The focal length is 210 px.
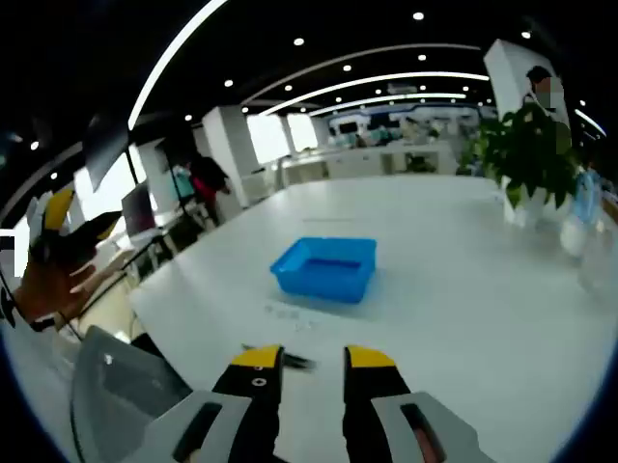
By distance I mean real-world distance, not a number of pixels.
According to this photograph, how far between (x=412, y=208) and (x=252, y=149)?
391.9 cm

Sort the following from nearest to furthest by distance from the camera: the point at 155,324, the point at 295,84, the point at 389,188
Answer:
the point at 155,324, the point at 389,188, the point at 295,84

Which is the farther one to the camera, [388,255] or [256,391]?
[388,255]

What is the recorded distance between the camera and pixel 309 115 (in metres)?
4.84

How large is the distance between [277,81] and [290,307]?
3788 millimetres

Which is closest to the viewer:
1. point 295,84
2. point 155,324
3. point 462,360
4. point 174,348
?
point 462,360

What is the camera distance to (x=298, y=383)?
206 mm

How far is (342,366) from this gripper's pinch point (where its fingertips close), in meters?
0.13

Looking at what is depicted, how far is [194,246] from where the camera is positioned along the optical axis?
0.70 meters

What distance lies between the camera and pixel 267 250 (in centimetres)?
52.0

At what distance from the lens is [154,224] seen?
0.68 m

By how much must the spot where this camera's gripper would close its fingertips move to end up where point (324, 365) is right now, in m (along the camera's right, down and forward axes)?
(0.012, 0.086, 0.097)

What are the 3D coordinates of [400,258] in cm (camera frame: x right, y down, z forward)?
(16.8, 2.5, 36.3)

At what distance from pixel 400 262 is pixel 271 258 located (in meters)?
0.29

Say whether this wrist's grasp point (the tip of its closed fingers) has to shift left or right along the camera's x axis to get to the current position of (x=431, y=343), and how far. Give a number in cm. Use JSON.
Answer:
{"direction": "right", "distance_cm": 14.5}

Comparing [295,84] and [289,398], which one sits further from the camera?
[295,84]

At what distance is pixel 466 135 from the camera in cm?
177.4

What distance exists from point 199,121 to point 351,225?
174.69 inches

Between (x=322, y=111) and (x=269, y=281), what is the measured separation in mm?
5555

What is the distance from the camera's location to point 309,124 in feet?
16.32

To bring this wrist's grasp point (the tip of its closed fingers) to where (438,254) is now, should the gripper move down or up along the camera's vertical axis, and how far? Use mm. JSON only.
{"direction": "up", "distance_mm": 46}

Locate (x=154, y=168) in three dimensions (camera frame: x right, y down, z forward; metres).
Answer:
(-3.043, -1.503, 2.877)

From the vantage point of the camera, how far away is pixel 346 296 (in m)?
0.31

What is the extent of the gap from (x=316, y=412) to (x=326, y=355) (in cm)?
7.9

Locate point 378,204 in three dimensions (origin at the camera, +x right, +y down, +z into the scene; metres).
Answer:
(0.209, -0.129, 0.611)

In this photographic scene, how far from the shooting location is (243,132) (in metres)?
3.40

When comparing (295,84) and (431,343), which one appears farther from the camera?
(295,84)
